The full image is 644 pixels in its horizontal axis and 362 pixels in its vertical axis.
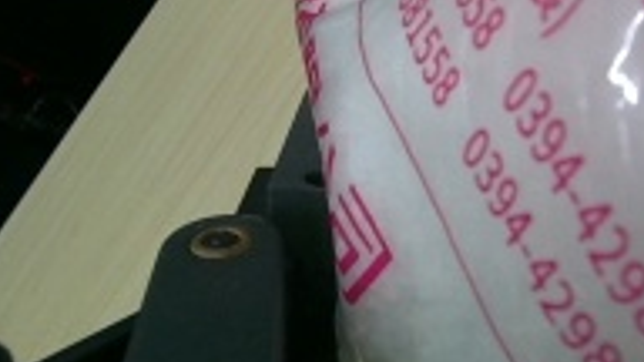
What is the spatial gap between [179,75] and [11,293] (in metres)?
0.178

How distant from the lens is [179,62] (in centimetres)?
44.2

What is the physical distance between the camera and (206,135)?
1.239 ft

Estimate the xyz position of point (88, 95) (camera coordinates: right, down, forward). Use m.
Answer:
(-0.590, -0.225, 1.979)

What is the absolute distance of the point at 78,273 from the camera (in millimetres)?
424

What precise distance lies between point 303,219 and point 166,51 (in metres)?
0.403

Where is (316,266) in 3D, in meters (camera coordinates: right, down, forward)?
(0.000, 0.009, 0.079)

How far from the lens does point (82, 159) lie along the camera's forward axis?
49.6 cm

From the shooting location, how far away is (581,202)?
4.8 cm

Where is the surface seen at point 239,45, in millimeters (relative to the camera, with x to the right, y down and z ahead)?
(-42, -72, 389)

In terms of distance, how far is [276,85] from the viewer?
0.343 metres

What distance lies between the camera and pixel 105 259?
40.4 centimetres

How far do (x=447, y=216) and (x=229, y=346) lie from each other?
1.9 centimetres

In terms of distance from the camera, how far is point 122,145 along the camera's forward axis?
1.490 ft

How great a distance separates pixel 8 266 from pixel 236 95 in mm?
233

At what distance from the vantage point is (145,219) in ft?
1.274

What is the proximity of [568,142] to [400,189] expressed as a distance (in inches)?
0.60
